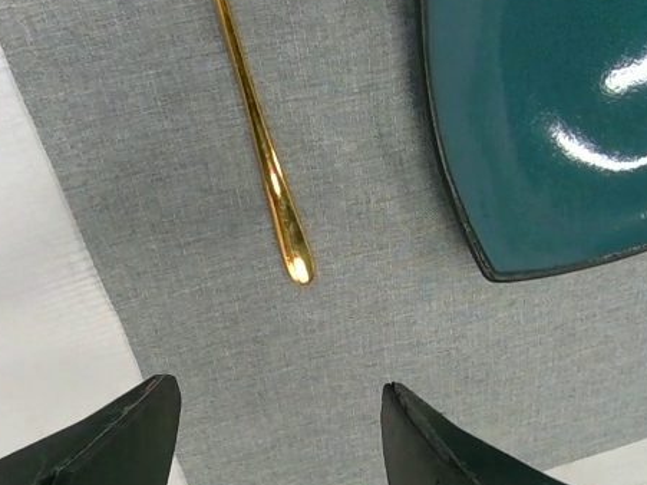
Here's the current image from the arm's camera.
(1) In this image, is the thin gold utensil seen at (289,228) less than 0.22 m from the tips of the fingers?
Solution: yes
